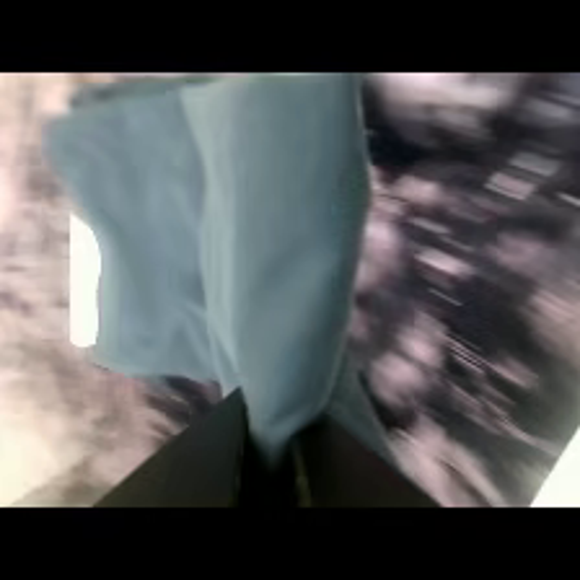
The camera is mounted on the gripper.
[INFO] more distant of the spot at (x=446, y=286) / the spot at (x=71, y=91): The spot at (x=71, y=91).
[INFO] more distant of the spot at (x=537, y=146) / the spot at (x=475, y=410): The spot at (x=475, y=410).
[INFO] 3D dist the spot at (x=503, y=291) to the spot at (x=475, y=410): 6.5 cm.
